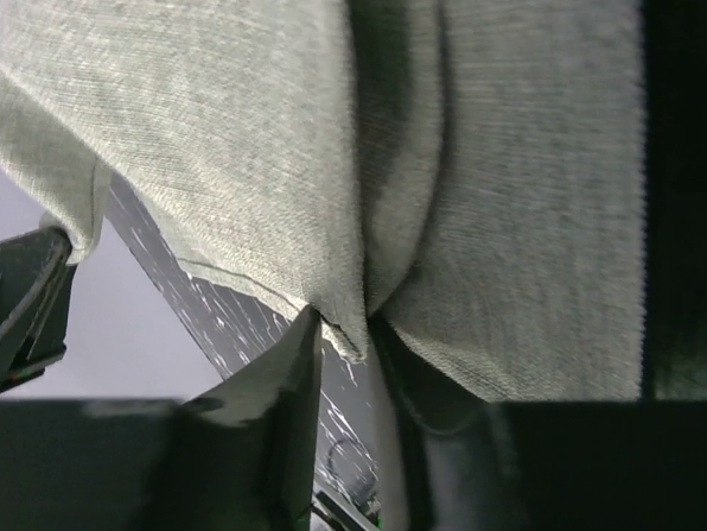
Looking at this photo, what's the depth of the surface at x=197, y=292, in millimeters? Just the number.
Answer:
373
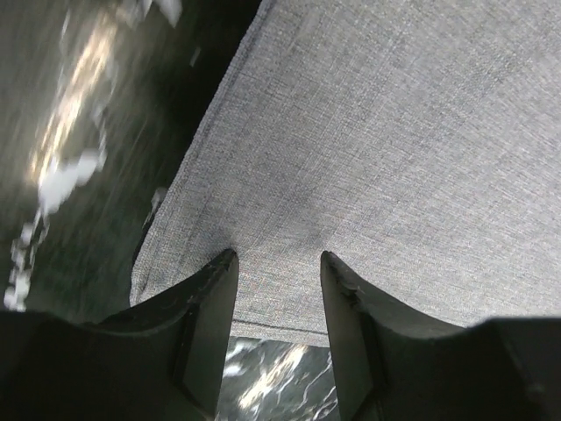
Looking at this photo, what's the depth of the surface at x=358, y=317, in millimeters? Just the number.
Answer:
81
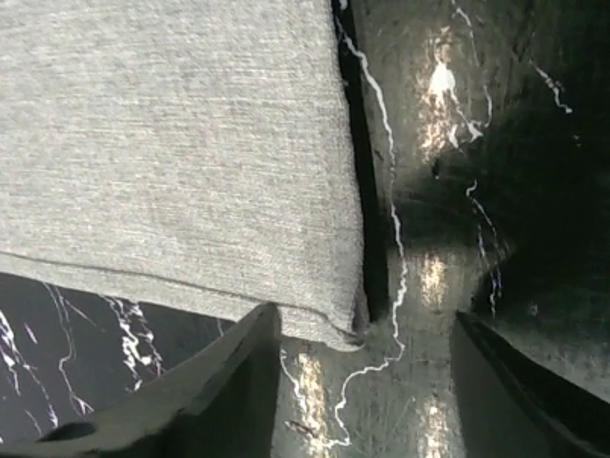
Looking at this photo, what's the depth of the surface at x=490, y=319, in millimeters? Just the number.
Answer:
147
